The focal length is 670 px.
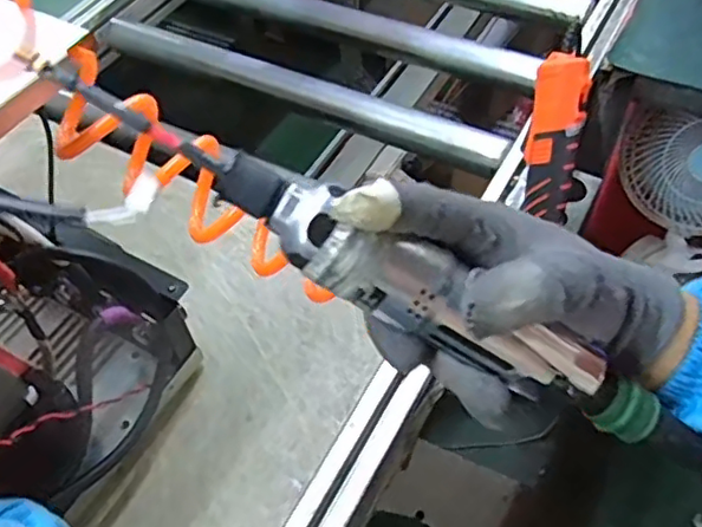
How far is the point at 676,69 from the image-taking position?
72.5 centimetres

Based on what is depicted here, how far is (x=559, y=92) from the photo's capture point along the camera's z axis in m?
0.600

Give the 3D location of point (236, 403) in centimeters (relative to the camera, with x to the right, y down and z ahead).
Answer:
(-9.6, 11.8, 57.1)

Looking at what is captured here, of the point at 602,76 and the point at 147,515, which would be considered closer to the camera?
the point at 147,515

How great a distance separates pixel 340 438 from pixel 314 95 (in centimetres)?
44.1

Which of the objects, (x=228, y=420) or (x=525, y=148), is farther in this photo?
(x=525, y=148)

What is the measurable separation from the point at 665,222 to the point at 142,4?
2.674ft

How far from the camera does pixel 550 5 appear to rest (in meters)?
0.897

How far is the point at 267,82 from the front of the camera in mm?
830

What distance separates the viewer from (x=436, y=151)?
0.778m

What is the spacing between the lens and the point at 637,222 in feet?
3.302

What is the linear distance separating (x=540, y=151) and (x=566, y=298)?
39.8 cm

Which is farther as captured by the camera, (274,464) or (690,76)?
(690,76)

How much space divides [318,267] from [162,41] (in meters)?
0.739

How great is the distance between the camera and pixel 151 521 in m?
0.519

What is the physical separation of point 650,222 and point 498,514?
1.716 ft

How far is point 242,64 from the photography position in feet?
2.789

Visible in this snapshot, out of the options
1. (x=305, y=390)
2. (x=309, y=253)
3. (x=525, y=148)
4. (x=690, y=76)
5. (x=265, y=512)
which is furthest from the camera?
(x=690, y=76)

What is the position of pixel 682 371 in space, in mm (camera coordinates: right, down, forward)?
(158, 51, 326)

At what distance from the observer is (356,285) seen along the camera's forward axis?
0.902 feet

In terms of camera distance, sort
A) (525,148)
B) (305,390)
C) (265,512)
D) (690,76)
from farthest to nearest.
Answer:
(690,76), (525,148), (305,390), (265,512)

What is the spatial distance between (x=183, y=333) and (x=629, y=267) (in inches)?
14.29

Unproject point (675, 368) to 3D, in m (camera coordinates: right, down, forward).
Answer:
(0.155, 0.050, 0.327)
